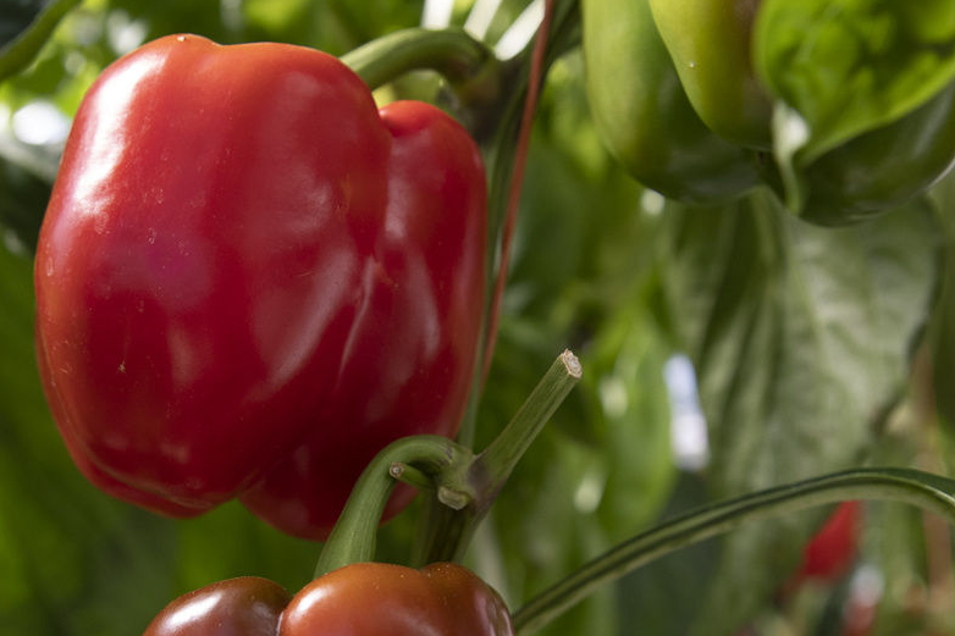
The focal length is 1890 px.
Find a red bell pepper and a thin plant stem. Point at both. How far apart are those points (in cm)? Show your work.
Red bell pepper: pixel (255, 278), depth: about 34.1 cm
Thin plant stem: pixel (544, 27), depth: about 37.4 cm
Gap in the image plane: about 7.6 cm
Depth gap = 37.4 - 34.1 = 3.3 cm
Distance = sqrt(gap in the image plane^2 + depth gap^2) = sqrt(7.6^2 + 3.3^2) = 8.3 cm
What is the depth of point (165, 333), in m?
0.34
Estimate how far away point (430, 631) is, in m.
0.31
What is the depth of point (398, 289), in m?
0.36
